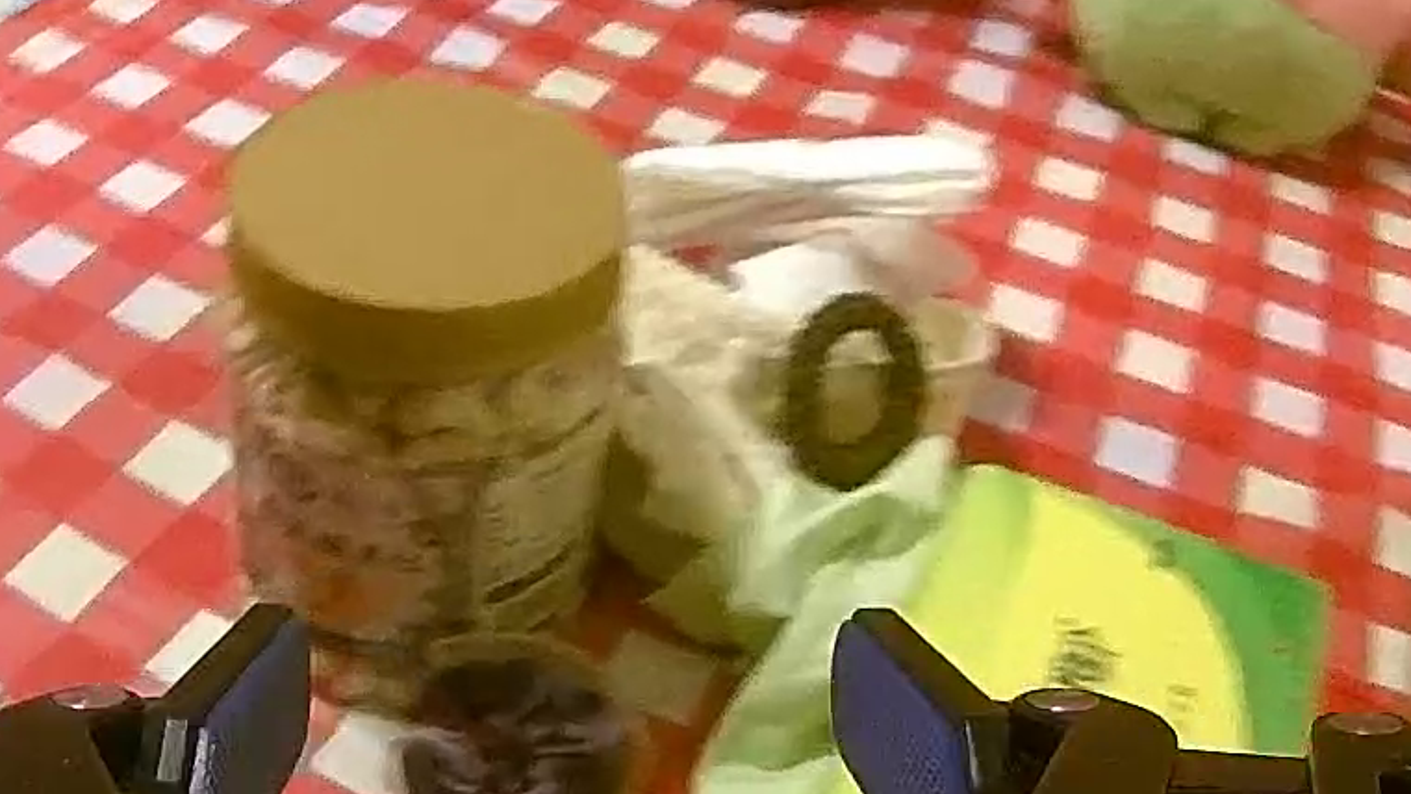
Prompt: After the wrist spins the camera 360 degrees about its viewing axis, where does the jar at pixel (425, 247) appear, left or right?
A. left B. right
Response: A. left

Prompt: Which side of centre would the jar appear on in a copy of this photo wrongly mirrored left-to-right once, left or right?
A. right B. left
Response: A. right

